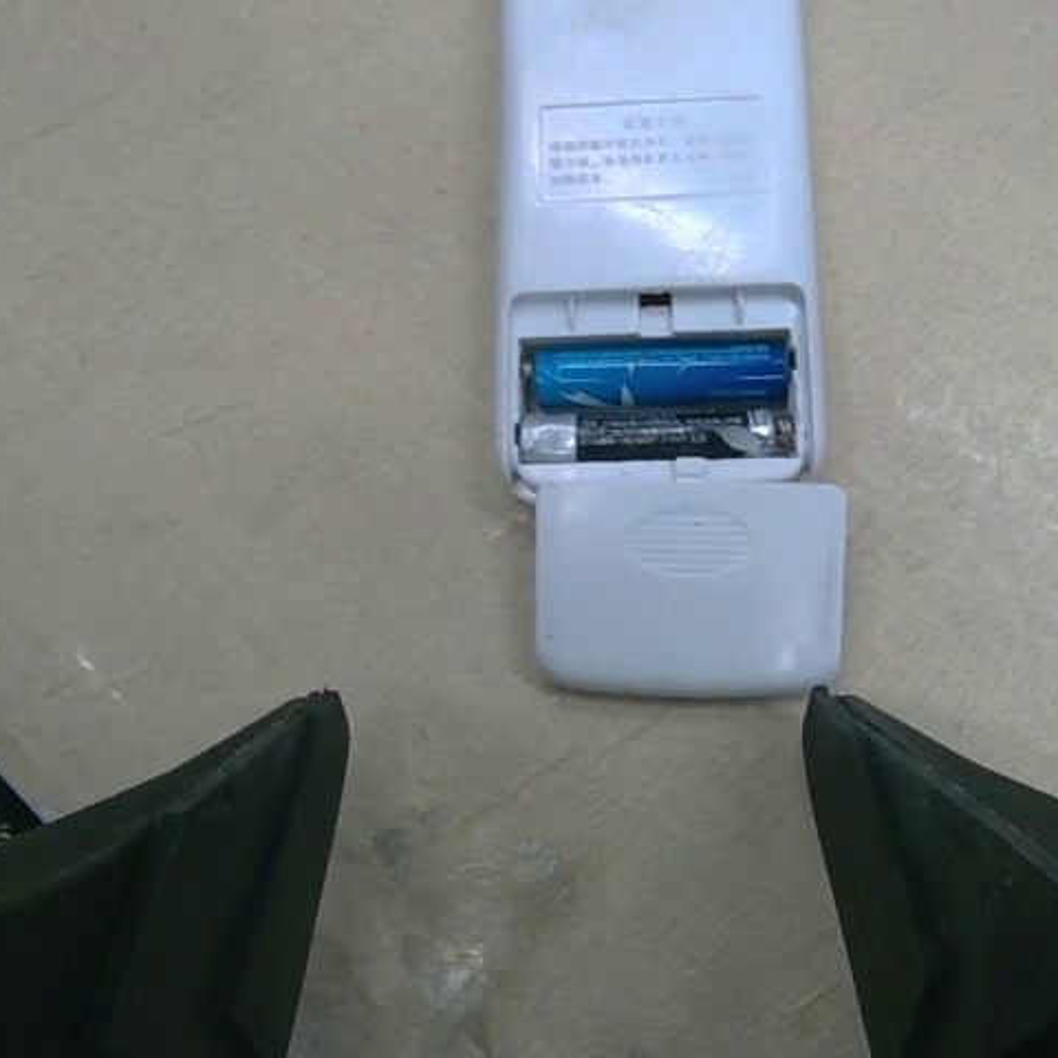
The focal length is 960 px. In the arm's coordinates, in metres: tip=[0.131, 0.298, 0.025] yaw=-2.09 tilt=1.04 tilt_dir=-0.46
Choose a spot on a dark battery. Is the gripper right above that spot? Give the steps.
Dark battery: at (600, 435)
Where the gripper would land: (585, 716)
Gap right in the image ≈ 0.003 m
Gap up in the image ≈ 0.045 m
Image right, in the arm's axes = (cos(yaw), sin(yaw)) = (cos(-2.09), sin(-2.09)) = (-0.496, -0.868)
Image up, in the arm's axes = (-sin(yaw), cos(yaw)) = (0.868, -0.496)
Move = gap right · image right + gap up · image up = 0.003 · (-0.496, -0.868) + 0.045 · (0.868, -0.496) = (0.038, -0.025) m
Goal = tip + move = (0.131, 0.298) + (0.038, -0.025) = (0.169, 0.273) m
Distance to move = √(0.038² + (-0.025)²) = 0.045 m
Lined up (within 0.02 m)? 0.045 ≥ 0.02, so no
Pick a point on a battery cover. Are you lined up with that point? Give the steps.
Battery cover: at (691, 567)
Where the gripper would land: (585, 716)
Gap right in the image ≈ 0.018 m
Gap up in the image ≈ 0.022 m
Image right, in the arm's axes = (cos(yaw), sin(yaw)) = (cos(-2.09), sin(-2.09)) = (-0.496, -0.868)
Image up, in the arm's axes = (-sin(yaw), cos(yaw)) = (0.868, -0.496)
Move = gap right · image right + gap up · image up = 0.018 · (-0.496, -0.868) + 0.022 · (0.868, -0.496) = (0.010, -0.027) m
Goal = tip + move = (0.131, 0.298) + (0.010, -0.027) = (0.141, 0.271) m
Distance to move = √(0.010² + (-0.027)²) = 0.029 m
Lined up (within 0.02 m)? 0.029 ≥ 0.02, so no
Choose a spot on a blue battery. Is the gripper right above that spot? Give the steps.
Blue battery: at (644, 373)
Where the gripper would land: (585, 716)
Gap right in the image ≈ 0.011 m
Gap up in the image ≈ 0.055 m
Image right, in the arm's axes = (cos(yaw), sin(yaw)) = (cos(-2.09), sin(-2.09)) = (-0.496, -0.868)
Image up, in the arm's axes = (-sin(yaw), cos(yaw)) = (0.868, -0.496)
Move = gap right · image right + gap up · image up = 0.011 · (-0.496, -0.868) + 0.055 · (0.868, -0.496) = (0.042, -0.037) m
Goal = tip + move = (0.131, 0.298) + (0.042, -0.037) = (0.173, 0.261) m
Distance to move = √(0.042² + (-0.037)²) = 0.056 m
Lined up (within 0.02 m)? 0.056 ≥ 0.02, so no
